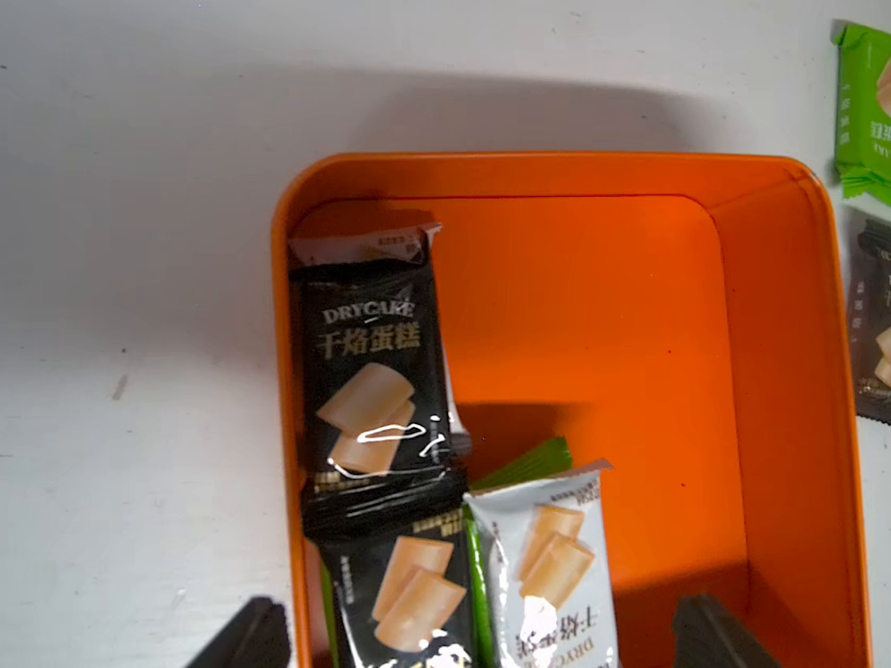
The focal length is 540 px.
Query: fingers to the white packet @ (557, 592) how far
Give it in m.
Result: 0.095 m
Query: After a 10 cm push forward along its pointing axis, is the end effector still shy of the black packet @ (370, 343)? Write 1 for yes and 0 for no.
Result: 0
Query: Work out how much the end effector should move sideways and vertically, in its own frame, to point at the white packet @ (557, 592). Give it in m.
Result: 0.025 m right, then 0.071 m down
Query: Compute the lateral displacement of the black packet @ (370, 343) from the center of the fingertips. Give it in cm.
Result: 3.4 cm left
